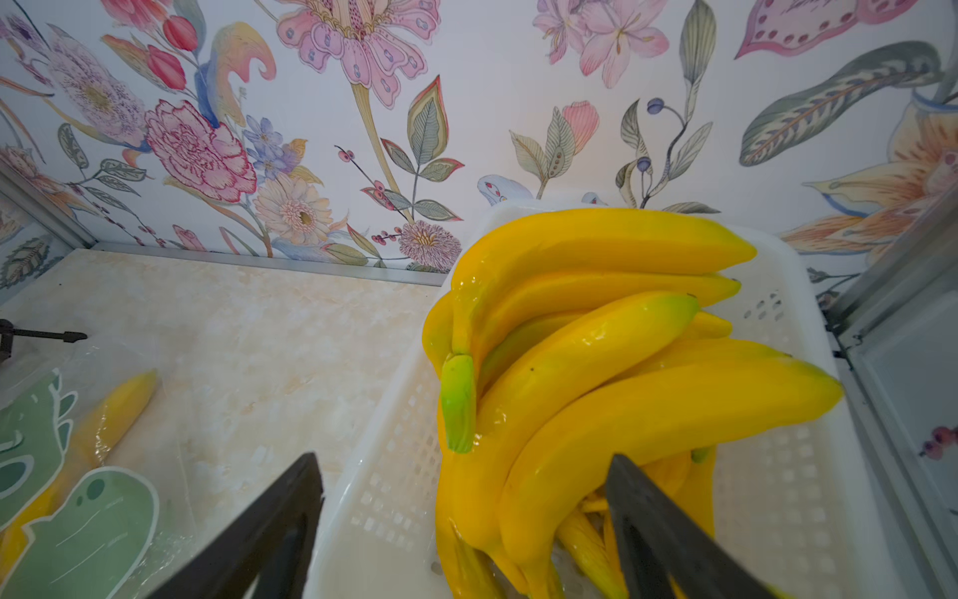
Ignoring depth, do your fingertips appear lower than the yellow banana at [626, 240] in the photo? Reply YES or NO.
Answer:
YES.
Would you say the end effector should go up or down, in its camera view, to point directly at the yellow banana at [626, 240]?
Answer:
Up in the wrist-cam view.
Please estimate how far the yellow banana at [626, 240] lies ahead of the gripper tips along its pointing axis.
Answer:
Approx. 14.0cm.
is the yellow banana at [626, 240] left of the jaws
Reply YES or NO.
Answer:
NO
